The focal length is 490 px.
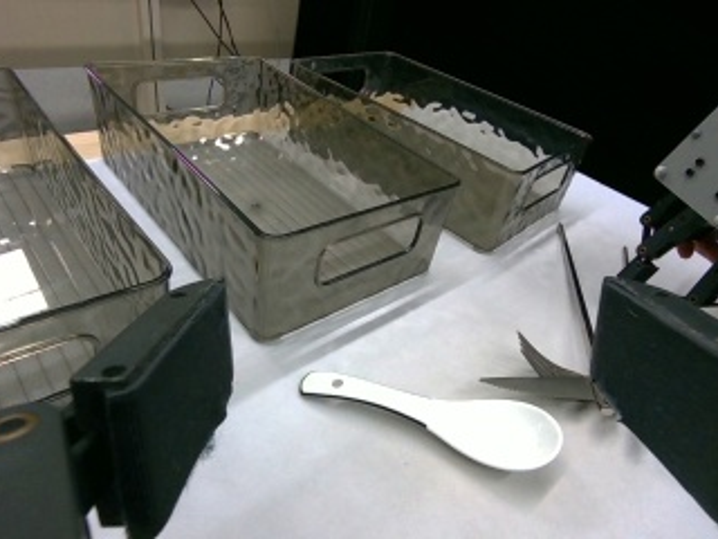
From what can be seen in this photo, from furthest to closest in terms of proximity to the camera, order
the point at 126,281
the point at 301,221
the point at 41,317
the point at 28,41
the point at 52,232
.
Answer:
1. the point at 28,41
2. the point at 301,221
3. the point at 52,232
4. the point at 126,281
5. the point at 41,317

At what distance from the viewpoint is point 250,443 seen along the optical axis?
0.768 feet

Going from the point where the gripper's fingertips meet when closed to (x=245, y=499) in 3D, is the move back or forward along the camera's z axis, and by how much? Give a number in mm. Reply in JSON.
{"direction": "forward", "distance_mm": 99}

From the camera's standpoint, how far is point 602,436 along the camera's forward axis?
0.887ft

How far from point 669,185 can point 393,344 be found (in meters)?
0.199

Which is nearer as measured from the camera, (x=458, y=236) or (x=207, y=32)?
(x=458, y=236)

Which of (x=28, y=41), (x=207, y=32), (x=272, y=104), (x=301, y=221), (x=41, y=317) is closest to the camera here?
(x=41, y=317)

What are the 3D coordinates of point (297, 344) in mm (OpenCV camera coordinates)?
(-36, 44, 289)

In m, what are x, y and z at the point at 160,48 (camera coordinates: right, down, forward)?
(-0.521, -0.581, 1.290)

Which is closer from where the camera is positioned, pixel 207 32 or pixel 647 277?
pixel 647 277

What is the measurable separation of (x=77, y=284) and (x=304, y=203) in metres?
0.182

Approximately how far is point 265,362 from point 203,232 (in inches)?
3.41

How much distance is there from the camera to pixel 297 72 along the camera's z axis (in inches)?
19.26

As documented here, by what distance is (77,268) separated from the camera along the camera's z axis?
11.97 inches

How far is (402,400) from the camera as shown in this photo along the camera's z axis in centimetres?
25.4

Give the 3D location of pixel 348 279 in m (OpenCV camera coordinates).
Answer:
(-0.006, 0.006, 0.300)

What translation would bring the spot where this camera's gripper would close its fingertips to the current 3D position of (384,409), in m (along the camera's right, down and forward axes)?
(0.000, 0.065, 0.137)

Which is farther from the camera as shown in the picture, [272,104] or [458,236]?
[272,104]

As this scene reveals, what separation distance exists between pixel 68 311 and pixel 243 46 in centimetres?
142.1

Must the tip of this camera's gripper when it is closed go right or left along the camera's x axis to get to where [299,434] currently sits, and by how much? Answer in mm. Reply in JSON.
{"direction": "left", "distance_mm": 43}

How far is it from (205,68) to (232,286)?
25.0 cm

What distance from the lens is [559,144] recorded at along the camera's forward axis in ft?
1.546

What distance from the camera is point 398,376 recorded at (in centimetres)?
28.2

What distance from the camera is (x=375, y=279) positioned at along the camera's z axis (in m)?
0.322

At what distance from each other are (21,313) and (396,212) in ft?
0.708

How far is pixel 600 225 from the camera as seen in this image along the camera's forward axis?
18.80 inches

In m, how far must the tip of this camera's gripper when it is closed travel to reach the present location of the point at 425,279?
0.250
